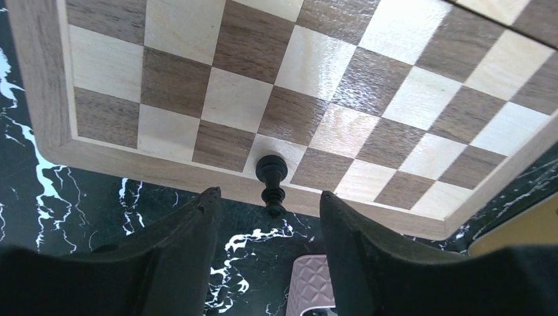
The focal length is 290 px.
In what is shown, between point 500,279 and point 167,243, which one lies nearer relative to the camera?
point 500,279

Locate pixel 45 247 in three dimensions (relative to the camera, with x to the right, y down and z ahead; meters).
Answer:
(-0.206, 0.079, 0.246)

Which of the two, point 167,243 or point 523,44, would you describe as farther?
point 523,44

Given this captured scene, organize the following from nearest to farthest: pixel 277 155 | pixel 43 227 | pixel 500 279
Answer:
pixel 500 279 < pixel 277 155 < pixel 43 227

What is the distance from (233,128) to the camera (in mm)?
155

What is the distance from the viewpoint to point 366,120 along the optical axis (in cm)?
15.7

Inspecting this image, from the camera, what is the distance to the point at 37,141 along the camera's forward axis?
15.3cm

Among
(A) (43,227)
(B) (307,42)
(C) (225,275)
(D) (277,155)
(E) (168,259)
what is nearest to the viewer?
(E) (168,259)

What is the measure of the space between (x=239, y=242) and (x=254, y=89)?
16.0 centimetres

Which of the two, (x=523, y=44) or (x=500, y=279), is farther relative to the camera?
(x=523, y=44)

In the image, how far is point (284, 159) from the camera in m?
0.170

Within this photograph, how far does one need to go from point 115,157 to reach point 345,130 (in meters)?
0.132

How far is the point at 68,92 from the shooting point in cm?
13.7

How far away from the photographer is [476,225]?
0.261 meters

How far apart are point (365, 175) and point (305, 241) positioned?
10.6 cm

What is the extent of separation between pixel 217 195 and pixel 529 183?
0.814ft

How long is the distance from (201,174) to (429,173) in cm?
14.3

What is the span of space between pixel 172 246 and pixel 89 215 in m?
0.193

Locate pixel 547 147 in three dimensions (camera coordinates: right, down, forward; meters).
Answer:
(0.163, -0.006, 0.176)

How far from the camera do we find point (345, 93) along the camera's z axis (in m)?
0.146

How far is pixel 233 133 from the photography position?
15.8 cm

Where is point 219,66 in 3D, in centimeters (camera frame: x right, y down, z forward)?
(-2.8, -4.3, 13.4)

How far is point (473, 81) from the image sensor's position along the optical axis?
0.480ft
